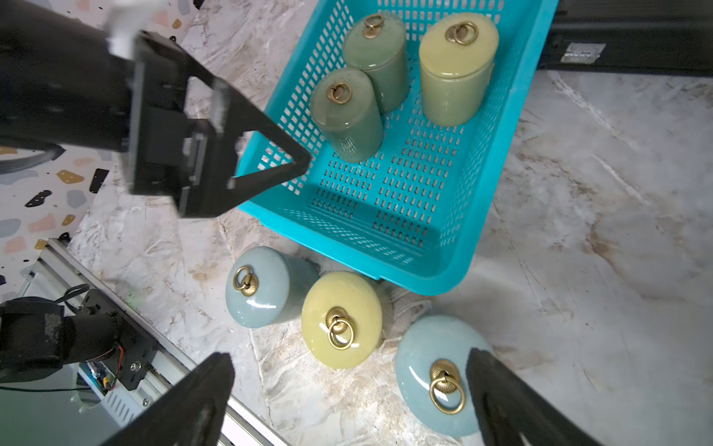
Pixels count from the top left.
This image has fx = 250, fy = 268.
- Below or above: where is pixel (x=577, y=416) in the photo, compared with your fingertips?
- Pixel (x=577, y=416) appears below the fingertips in the photo.
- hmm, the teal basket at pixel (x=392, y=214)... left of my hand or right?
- The teal basket at pixel (x=392, y=214) lies to the gripper's right.
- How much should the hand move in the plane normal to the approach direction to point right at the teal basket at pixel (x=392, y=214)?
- The sideways and vertical offset from the gripper's axis to the teal basket at pixel (x=392, y=214) is 52 mm to the right and 52 mm down.
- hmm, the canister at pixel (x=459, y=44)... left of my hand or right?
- The canister at pixel (x=459, y=44) lies to the gripper's right.
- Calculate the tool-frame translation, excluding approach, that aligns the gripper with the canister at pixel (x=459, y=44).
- The alignment correction needed for the canister at pixel (x=459, y=44) in the gripper's own frame is 108 mm to the right and 125 mm up.
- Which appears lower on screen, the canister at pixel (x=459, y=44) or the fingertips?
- The fingertips are lower in the frame.
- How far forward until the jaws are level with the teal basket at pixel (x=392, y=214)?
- The forward offset of the teal basket at pixel (x=392, y=214) from the gripper's fingertips along the tool axis is 236 mm.
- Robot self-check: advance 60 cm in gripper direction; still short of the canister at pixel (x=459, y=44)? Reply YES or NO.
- NO
